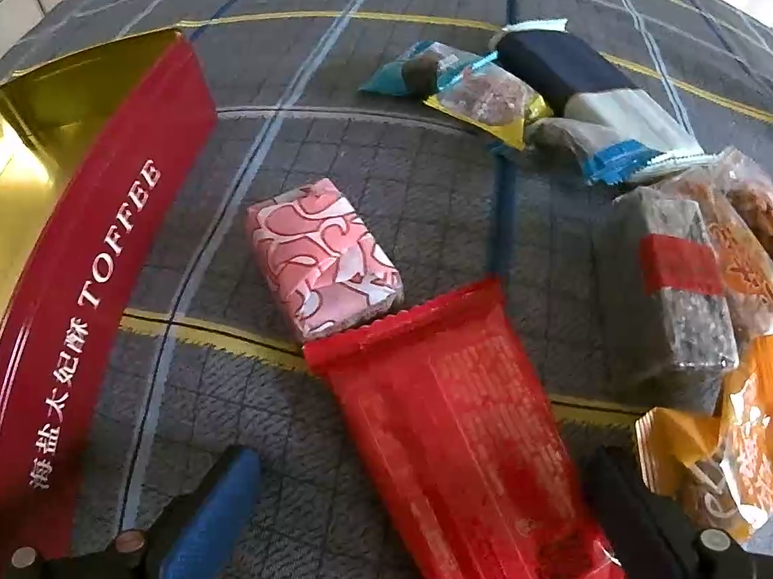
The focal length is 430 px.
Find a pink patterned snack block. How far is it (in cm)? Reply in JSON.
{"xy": [322, 257], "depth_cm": 11.4}
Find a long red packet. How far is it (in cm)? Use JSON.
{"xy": [468, 474], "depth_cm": 10.3}
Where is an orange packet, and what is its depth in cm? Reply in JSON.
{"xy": [748, 460], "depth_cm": 9.9}
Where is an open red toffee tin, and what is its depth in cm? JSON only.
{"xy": [77, 292], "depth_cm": 10.2}
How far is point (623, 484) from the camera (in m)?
0.087
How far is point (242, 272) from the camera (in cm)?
13.7
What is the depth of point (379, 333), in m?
0.118
